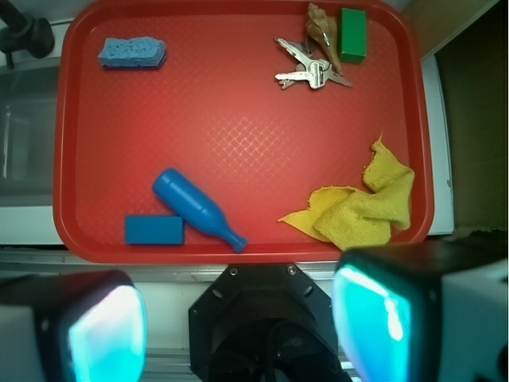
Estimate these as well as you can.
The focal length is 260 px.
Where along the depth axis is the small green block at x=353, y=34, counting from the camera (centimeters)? Around 28.5 centimeters.
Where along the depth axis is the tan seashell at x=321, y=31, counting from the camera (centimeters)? Around 27.8 centimeters.
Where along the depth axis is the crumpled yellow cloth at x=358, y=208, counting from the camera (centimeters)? Around 26.6 centimeters.
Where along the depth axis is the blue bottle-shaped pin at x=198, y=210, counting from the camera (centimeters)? Around 25.8 centimeters.
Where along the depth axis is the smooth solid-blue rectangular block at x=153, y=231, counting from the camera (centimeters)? Around 26.9 centimeters.
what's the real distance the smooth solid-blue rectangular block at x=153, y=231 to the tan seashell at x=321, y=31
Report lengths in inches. Roughly 11.1 inches in a straight line.
